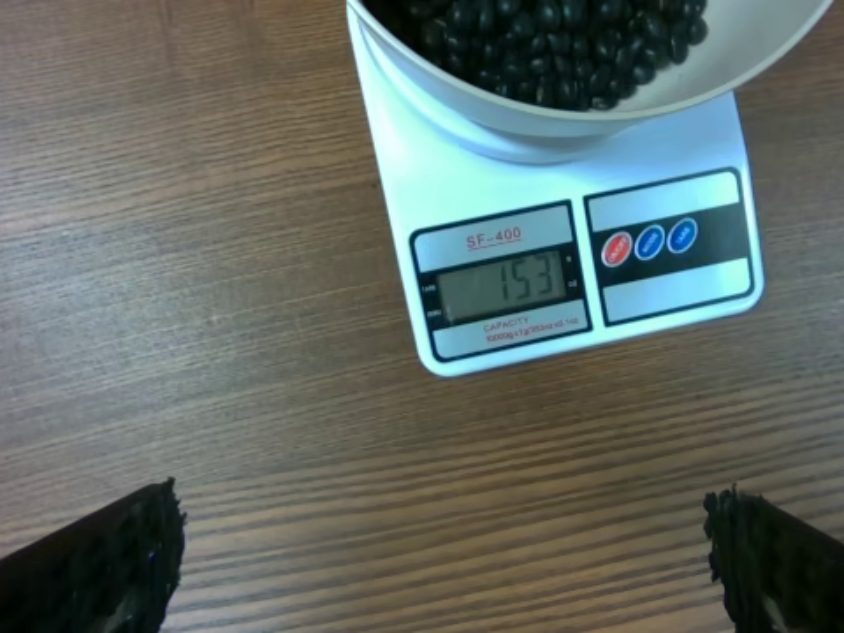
Prompt: If the scale seen at (x=586, y=252) were pushed sideways toward the image's nearest edge, would it go left or right?
Response: Right.

Prompt: Would a gripper starting at the left edge of the image have less or more risk of hitting the scale seen at (x=586, y=252) than one at the right edge?
Response: Less.

Prompt: Suppose a sheet of paper hides the photo's left half. Would most of the bowl seen at (x=758, y=27) be hidden?
Response: No.

